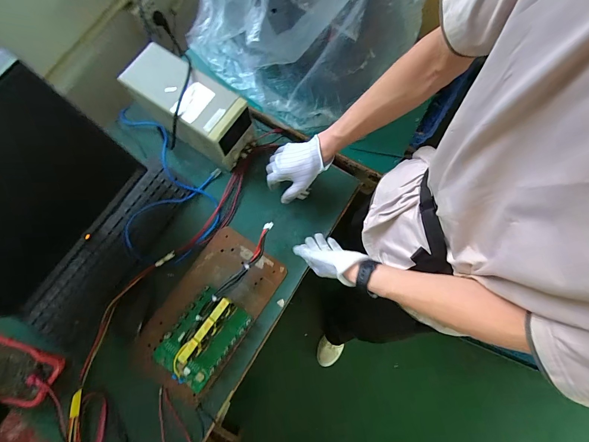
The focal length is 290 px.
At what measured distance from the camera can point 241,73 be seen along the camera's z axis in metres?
0.727

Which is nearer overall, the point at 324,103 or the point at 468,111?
the point at 468,111

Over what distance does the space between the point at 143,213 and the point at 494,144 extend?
25.41 inches

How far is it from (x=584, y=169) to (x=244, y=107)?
0.503 meters

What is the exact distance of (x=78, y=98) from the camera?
89.7cm

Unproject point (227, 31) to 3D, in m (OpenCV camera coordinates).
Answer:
(-0.133, -0.374, 0.575)

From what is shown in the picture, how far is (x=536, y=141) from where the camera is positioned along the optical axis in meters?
0.254

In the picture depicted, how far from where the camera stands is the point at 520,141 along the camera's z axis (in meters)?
0.271

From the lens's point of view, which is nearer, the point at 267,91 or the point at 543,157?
the point at 543,157

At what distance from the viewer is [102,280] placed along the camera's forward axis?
646mm

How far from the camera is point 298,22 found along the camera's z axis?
556mm

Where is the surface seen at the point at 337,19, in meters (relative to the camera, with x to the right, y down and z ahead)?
(0.073, -0.343, 0.497)

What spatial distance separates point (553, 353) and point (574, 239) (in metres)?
0.127

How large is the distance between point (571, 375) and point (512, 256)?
0.117 meters

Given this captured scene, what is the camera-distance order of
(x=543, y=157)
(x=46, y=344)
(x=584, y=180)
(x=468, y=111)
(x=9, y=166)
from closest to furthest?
(x=584, y=180) → (x=543, y=157) → (x=468, y=111) → (x=9, y=166) → (x=46, y=344)

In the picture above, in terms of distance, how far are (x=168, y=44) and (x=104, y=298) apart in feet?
2.583

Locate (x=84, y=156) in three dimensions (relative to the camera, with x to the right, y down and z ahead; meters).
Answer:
(-0.402, -0.123, 0.557)

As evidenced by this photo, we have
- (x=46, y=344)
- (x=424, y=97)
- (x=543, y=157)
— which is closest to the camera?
(x=543, y=157)

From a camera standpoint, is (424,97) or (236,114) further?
(236,114)

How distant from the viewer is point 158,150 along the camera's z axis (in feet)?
2.310

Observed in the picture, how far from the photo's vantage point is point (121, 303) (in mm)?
625

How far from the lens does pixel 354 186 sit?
70.3 cm

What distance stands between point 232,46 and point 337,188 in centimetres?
44.7
